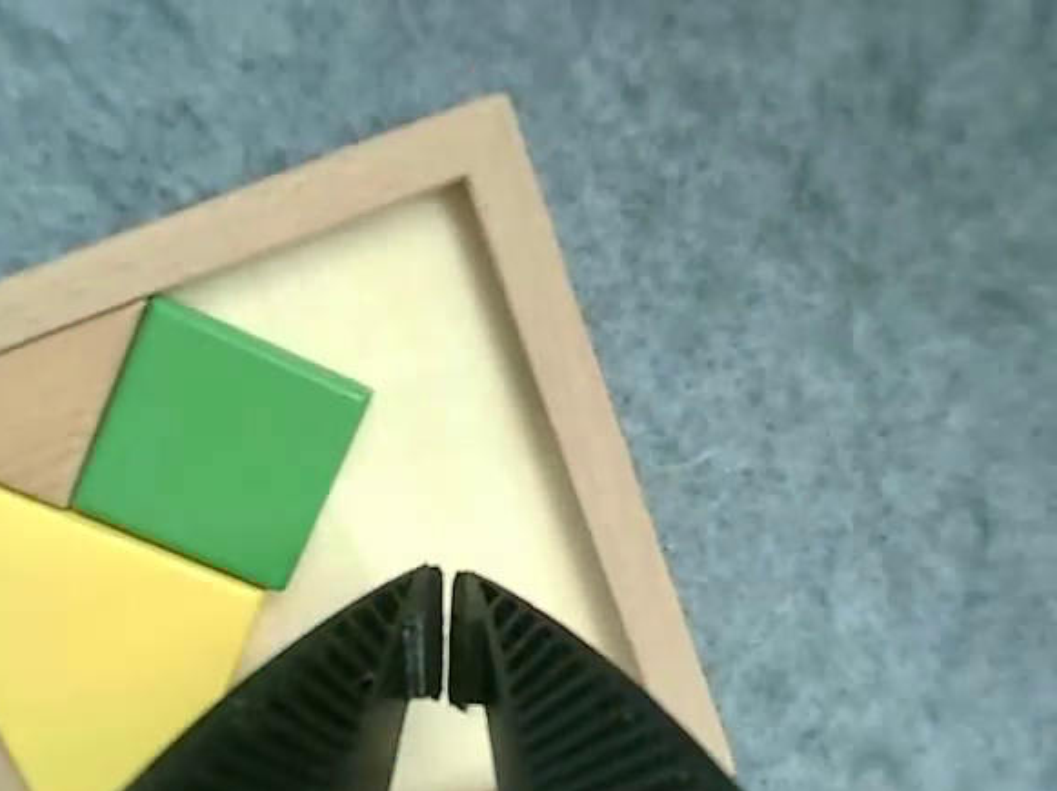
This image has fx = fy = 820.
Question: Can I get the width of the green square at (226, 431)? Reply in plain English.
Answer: Roughly 3.5 centimeters.

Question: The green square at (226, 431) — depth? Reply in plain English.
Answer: The camera is 12.5 centimeters from the green square at (226, 431).

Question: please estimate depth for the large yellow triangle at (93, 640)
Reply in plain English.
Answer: It's 13.0 centimeters away.

